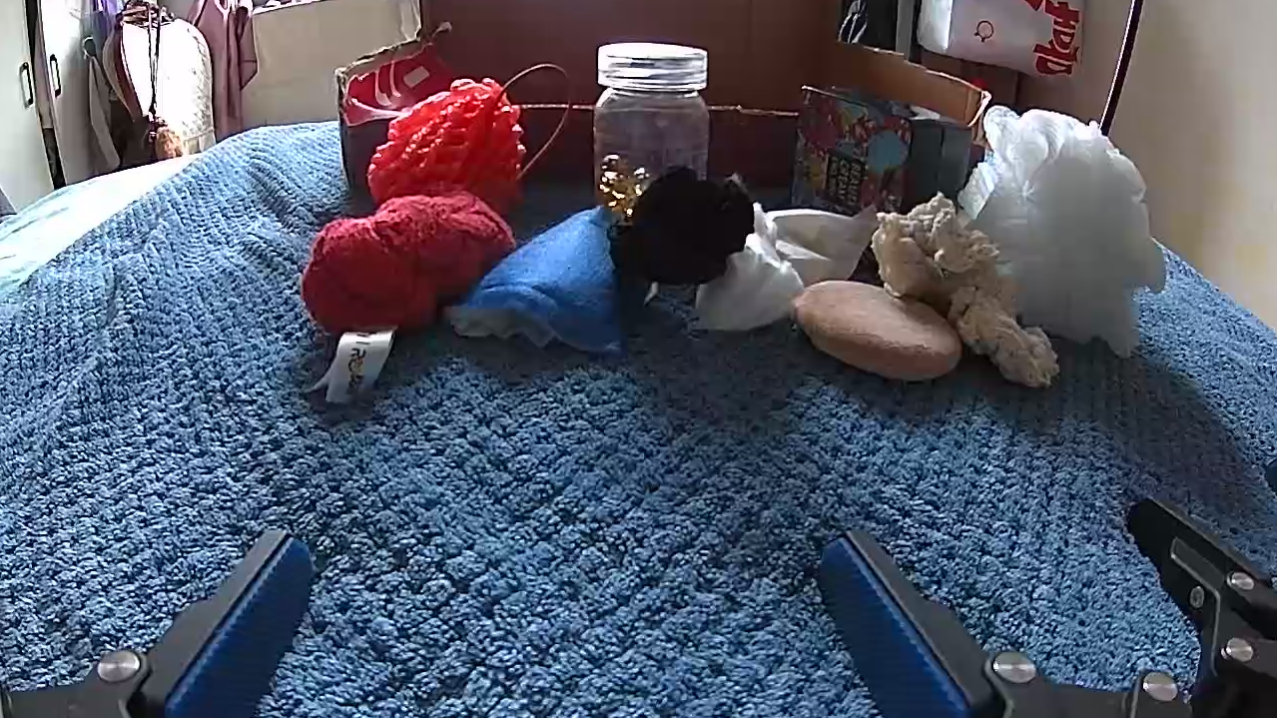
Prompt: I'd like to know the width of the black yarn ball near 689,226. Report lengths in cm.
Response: 3.4 cm.

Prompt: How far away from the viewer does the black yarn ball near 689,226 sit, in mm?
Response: 164 mm.

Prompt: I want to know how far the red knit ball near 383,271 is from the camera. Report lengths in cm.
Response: 16.0 cm.

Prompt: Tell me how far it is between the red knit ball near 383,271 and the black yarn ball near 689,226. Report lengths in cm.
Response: 8.5 cm.

